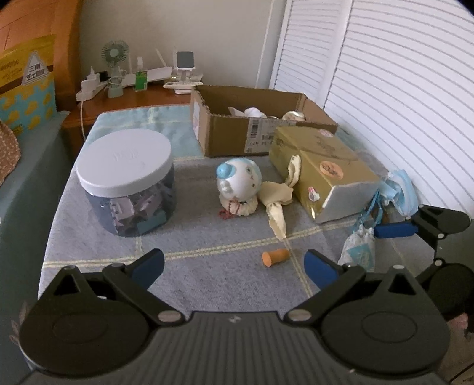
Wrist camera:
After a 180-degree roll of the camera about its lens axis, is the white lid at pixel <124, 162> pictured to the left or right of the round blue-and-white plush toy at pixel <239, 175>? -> Right.
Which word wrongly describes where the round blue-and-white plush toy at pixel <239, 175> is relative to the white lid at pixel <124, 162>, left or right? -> Left.
